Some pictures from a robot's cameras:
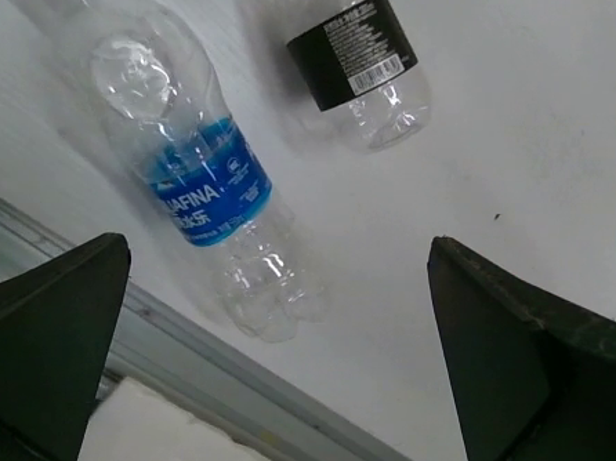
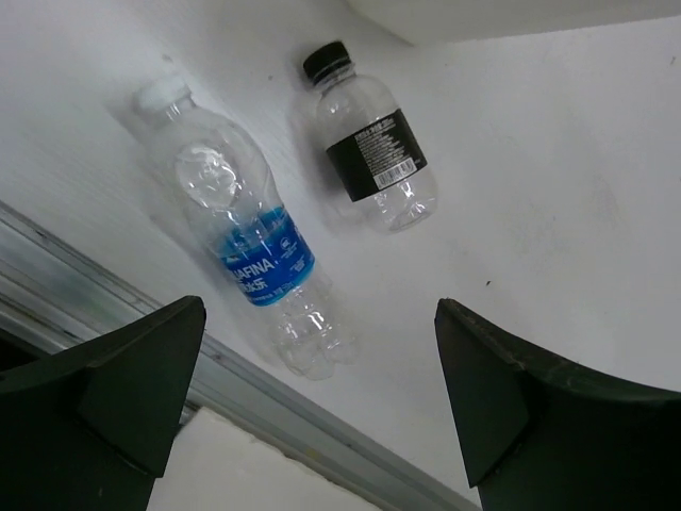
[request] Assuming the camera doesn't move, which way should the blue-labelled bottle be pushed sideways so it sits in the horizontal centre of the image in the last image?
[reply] right
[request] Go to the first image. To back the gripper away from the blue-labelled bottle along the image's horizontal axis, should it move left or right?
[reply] right
